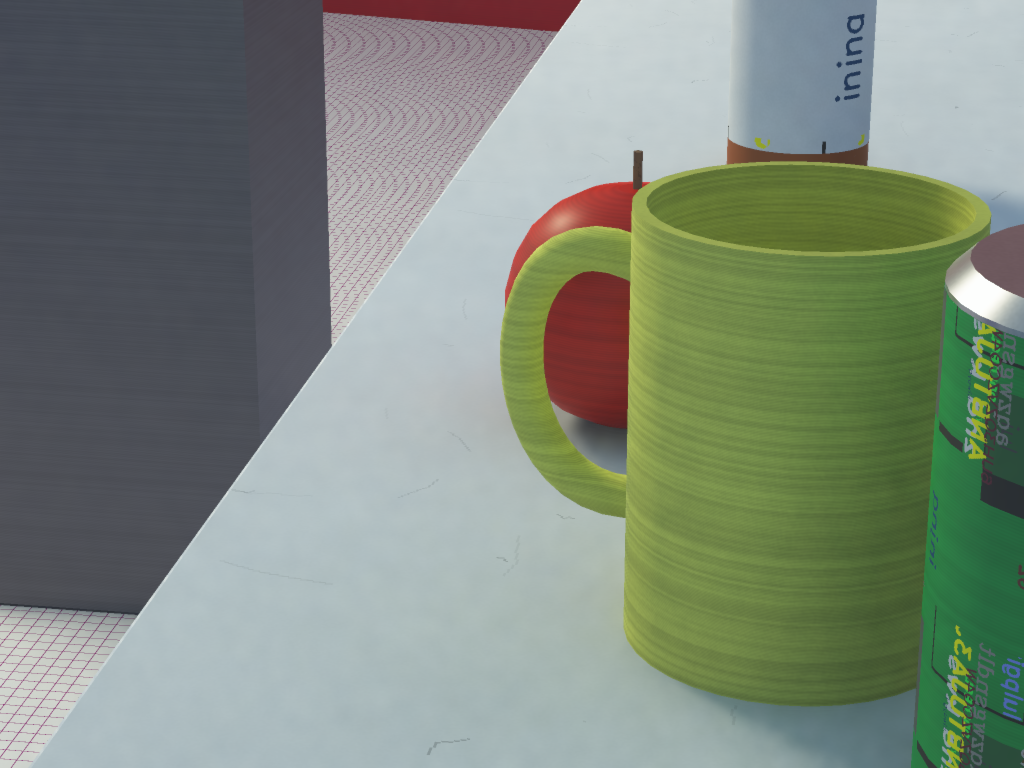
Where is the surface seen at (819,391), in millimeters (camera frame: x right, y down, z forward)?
(60, 1, 446)

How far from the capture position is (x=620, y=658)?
0.490 meters

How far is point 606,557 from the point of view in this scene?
1.772ft

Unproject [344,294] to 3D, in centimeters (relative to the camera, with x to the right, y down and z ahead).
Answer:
(-20.9, -11.1, 283.4)

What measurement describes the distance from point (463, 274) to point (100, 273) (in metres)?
1.155

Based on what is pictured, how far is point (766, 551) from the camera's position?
460 mm

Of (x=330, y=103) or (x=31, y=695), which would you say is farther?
(x=330, y=103)

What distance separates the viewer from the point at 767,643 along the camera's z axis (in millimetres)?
466

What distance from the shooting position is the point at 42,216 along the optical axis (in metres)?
1.854

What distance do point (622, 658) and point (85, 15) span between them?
4.573 ft

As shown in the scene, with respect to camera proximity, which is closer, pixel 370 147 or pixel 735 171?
pixel 735 171

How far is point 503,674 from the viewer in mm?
483

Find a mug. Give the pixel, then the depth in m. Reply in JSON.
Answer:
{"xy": [764, 418], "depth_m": 0.450}

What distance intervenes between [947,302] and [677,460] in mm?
92

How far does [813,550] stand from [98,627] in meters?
1.555

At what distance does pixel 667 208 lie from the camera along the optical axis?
1.611 feet

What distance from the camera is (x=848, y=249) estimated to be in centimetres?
50.7

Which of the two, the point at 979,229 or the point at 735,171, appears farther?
the point at 735,171
